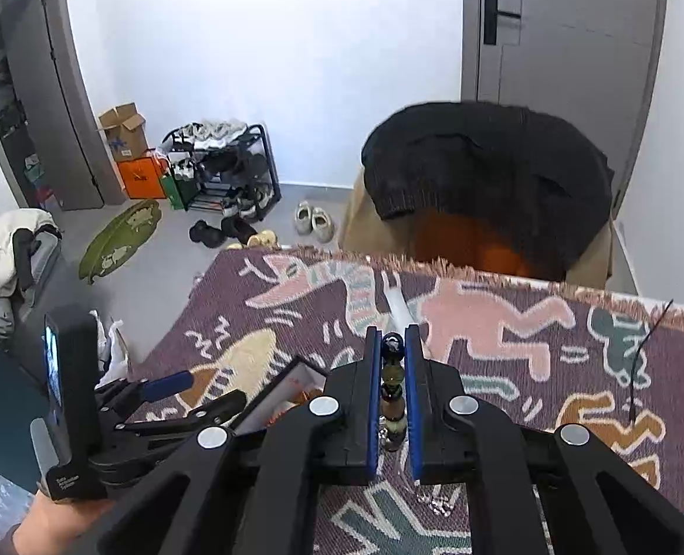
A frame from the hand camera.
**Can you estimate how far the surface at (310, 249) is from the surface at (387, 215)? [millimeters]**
About 143 millimetres apart.

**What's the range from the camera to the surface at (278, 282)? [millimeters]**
Around 547 millimetres.

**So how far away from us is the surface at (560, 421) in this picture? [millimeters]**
Looks like 331 millimetres.

